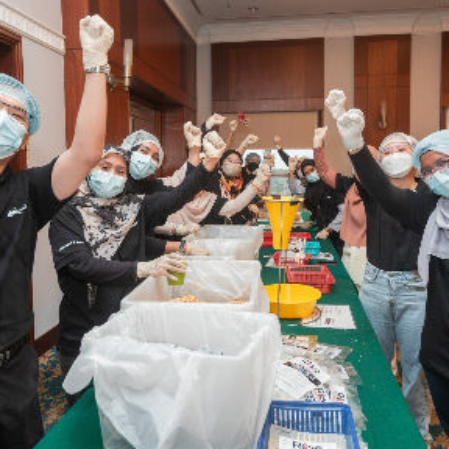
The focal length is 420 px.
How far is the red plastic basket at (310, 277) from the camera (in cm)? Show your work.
Edge pixels: (287, 267), (335, 283)
True span ≈ 24.7 cm
Span in pixels = sqrt((335 - 287)^2 + (283 - 267)^2) = 51 px
Depth = focal length * true span / span in pixels = 420 * 24.7 / 51 = 203.4 cm
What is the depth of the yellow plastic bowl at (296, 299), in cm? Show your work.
Edge pixels: (267, 293), (321, 294)
True span ≈ 21.7 cm
Span in pixels = sqrt((321 - 267)^2 + (294 - 293)^2) = 54 px
Depth = focal length * true span / span in pixels = 420 * 21.7 / 54 = 168.8 cm
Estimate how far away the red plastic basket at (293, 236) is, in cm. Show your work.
Edge pixels: (262, 238), (310, 238)
True span ≈ 37.1 cm
Span in pixels = 310 - 262 = 48 px
Depth = focal length * true span / span in pixels = 420 * 37.1 / 48 = 324.6 cm
